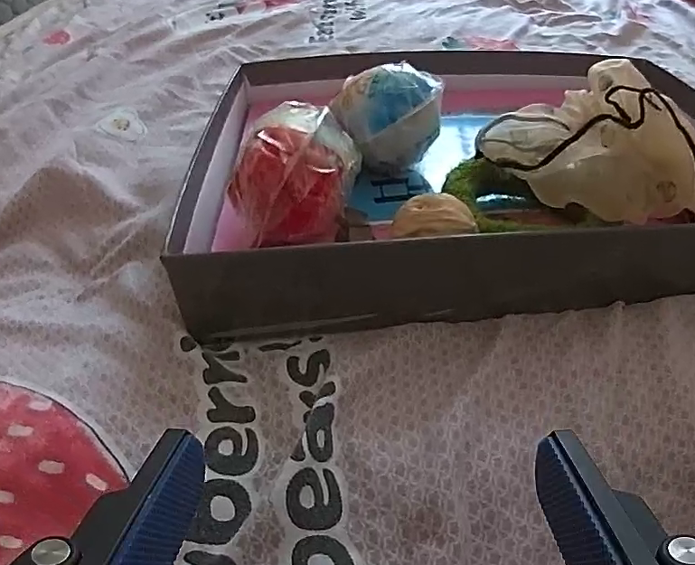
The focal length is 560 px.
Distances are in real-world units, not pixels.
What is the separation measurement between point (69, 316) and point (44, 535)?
0.10 m

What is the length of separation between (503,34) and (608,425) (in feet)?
1.45

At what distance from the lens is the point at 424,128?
24.3 cm

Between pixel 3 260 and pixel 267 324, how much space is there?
0.16 m

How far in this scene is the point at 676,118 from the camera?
17.3 cm

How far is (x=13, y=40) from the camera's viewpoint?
0.56 meters

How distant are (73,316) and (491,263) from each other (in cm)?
16.5

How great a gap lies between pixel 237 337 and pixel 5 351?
9.2cm

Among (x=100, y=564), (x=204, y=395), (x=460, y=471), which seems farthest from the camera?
(x=204, y=395)

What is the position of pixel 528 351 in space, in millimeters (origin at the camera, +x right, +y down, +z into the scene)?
(61, 23, 181)

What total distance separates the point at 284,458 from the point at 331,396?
0.084 ft

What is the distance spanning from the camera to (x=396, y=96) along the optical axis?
238 mm

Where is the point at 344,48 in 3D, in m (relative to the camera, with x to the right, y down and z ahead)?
(-0.004, -0.203, 0.456)

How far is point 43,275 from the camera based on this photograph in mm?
239

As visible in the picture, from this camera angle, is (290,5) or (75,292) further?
(290,5)

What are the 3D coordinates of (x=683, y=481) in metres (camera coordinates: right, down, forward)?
(0.101, 0.060, 0.138)

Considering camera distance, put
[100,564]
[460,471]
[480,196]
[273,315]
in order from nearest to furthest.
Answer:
[100,564] < [460,471] < [273,315] < [480,196]

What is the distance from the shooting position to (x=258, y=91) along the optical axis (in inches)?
14.26

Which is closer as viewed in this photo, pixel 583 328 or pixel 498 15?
pixel 583 328

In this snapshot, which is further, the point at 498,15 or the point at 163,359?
the point at 498,15

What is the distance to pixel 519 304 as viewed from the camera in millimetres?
196

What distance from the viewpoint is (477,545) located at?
132 millimetres

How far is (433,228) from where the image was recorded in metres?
0.19
